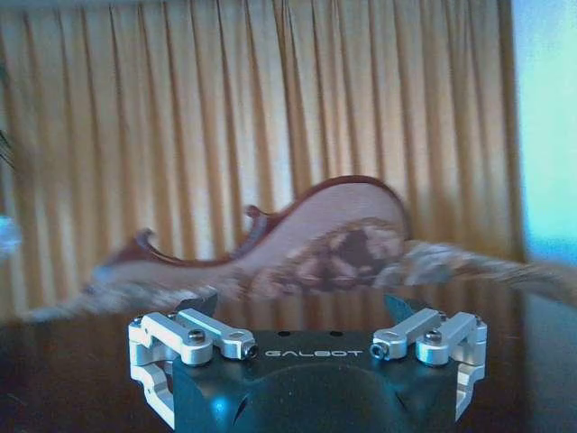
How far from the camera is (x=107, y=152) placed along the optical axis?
7.534 feet

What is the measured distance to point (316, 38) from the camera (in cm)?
233.0

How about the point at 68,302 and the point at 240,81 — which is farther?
the point at 240,81

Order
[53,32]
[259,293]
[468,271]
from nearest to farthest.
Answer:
[468,271]
[259,293]
[53,32]

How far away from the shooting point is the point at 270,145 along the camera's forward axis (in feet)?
7.579

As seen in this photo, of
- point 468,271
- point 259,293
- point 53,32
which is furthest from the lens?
point 53,32

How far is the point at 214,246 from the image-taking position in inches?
92.03

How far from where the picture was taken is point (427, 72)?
2348 millimetres

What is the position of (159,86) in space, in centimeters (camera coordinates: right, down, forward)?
(-81.7, -86.3, 228.8)

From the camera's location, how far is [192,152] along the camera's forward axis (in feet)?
7.577

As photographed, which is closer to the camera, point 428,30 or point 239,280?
point 239,280

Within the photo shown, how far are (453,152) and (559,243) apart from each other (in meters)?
0.871

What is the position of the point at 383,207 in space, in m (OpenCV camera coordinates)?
(0.496, -0.052, 1.761)

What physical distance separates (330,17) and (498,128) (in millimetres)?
1348

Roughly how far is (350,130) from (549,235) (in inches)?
50.40

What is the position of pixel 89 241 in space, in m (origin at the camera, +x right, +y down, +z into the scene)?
(-1.290, 0.153, 2.323)

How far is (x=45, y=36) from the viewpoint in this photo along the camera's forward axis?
2254mm

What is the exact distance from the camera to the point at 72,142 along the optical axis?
228.7cm

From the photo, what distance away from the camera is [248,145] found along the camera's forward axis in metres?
2.315

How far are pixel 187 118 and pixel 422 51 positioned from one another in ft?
5.320

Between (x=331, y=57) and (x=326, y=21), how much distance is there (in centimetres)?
24.0

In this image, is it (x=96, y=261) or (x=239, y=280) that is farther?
(x=96, y=261)

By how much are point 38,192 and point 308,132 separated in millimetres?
1825
